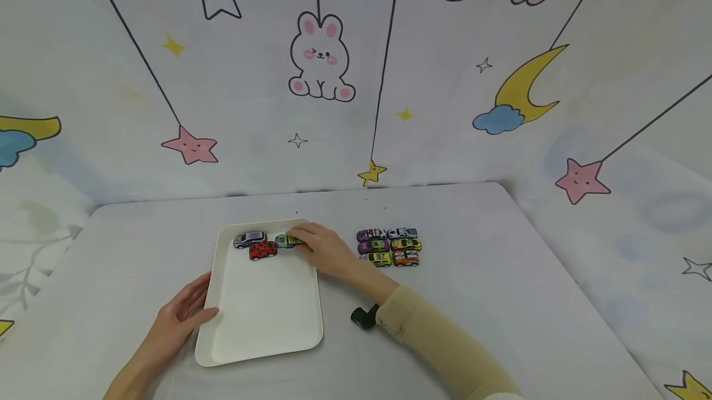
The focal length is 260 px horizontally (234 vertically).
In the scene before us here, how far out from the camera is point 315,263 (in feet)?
1.473

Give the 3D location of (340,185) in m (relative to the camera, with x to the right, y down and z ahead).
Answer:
(-0.034, -0.040, 0.655)

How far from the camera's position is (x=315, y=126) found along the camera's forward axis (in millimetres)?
521

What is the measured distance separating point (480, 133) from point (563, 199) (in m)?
0.230

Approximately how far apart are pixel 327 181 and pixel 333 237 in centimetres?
22.1

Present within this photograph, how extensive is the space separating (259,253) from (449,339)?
0.367 metres

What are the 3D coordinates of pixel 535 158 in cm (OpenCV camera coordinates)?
(42.8, -10.9, 61.7)

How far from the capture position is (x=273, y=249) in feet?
1.717

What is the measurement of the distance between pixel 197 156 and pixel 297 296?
14.68 inches

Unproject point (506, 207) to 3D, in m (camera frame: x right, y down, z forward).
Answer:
(0.411, 0.023, 0.706)

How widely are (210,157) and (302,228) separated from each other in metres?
0.273

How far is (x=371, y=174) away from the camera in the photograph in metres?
0.658

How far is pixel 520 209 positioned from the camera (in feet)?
2.208

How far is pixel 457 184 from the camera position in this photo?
0.716 meters

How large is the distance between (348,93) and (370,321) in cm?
42.0

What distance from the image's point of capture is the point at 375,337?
1.424 ft

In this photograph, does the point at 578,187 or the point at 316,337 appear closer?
the point at 316,337

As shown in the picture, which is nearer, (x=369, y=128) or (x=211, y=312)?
(x=211, y=312)

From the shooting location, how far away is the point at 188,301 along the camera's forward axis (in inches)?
16.80

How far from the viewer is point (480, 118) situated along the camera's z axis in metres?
0.549
